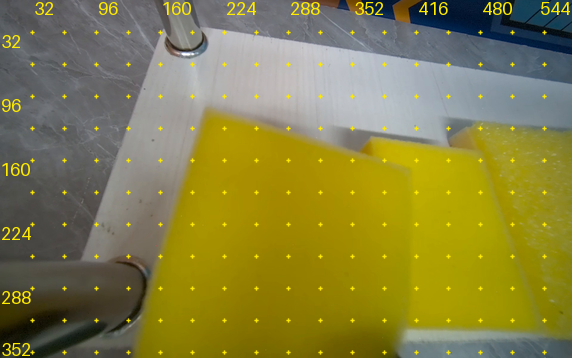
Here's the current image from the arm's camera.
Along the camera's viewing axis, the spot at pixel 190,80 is fourteen centimetres out.
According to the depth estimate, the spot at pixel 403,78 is seventeen centimetres from the camera.
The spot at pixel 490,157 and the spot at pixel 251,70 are seventeen centimetres apart.
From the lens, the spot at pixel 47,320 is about five centimetres away.
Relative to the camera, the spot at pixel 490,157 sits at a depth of thirteen centimetres.
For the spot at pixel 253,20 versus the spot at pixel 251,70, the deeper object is the spot at pixel 253,20.
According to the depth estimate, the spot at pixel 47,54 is twenty-one centimetres from the camera.
